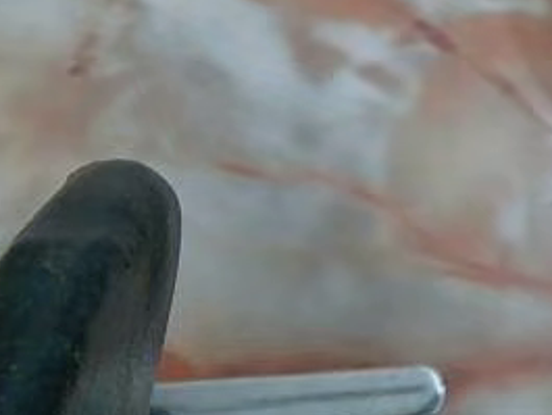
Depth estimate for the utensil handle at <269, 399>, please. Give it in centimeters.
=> approx. 14.3cm
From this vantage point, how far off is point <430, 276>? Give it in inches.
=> approx. 6.3in
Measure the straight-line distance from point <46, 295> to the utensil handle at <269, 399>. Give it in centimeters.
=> approx. 7.8cm
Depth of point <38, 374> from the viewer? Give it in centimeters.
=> approx. 6.3cm
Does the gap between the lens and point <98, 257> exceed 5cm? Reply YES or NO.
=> YES
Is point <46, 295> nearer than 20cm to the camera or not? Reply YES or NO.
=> YES
